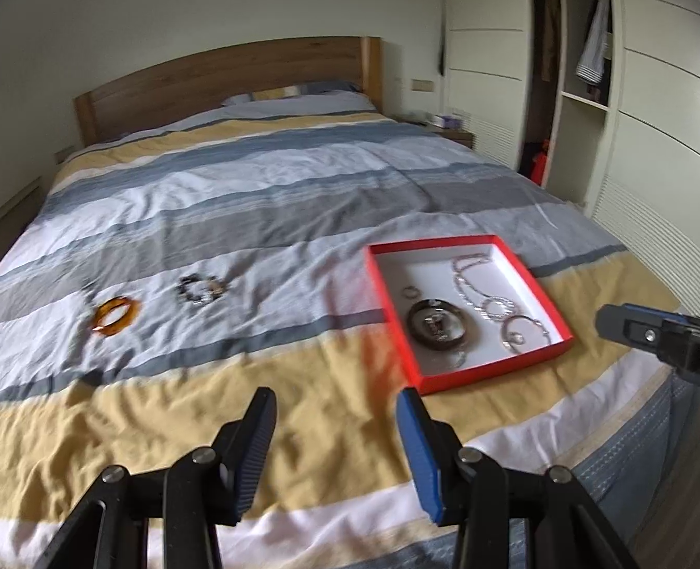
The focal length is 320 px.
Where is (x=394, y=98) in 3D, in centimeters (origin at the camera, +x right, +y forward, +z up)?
(30.2, 185.5, 125.0)

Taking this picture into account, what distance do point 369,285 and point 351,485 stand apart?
0.838 ft

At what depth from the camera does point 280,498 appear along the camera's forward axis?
208mm

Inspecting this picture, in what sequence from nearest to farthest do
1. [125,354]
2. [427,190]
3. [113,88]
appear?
[125,354] < [427,190] < [113,88]

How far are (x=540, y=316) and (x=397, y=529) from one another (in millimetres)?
312

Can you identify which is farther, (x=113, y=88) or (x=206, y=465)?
(x=113, y=88)

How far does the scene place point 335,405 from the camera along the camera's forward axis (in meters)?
0.274

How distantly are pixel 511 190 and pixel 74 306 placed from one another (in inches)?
36.00

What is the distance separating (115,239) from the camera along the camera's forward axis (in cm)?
53.9

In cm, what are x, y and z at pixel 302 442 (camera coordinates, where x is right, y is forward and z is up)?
(-3.9, 24.1, -13.2)

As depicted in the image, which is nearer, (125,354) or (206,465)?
(206,465)

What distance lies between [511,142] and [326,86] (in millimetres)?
1063

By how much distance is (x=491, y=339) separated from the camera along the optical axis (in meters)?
0.348

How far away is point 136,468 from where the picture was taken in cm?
20.1

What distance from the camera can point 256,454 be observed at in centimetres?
8.3

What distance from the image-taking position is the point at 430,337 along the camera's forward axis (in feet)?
1.132

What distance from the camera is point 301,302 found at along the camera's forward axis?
387 mm
